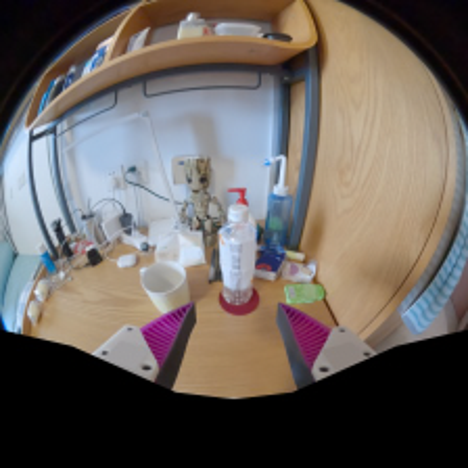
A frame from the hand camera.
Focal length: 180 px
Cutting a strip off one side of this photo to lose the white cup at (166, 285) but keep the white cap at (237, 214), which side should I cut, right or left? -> left
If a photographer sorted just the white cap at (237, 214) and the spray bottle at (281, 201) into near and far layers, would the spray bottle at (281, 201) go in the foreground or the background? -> the background
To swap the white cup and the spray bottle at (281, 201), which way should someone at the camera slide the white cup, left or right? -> right
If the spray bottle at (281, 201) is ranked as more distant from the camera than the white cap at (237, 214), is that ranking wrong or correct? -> correct
